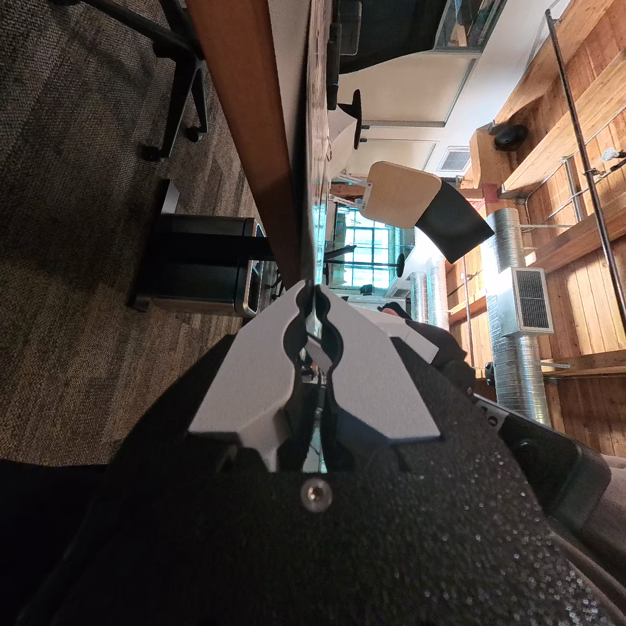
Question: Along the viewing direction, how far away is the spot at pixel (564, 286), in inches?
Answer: 121.2 in

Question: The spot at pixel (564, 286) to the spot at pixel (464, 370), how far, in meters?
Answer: 4.052 m

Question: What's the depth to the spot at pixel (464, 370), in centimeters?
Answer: 20.6 cm

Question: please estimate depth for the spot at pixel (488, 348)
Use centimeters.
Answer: 440.6 cm

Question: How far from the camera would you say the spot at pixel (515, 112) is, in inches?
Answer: 150.6 in

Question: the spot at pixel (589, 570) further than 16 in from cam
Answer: no

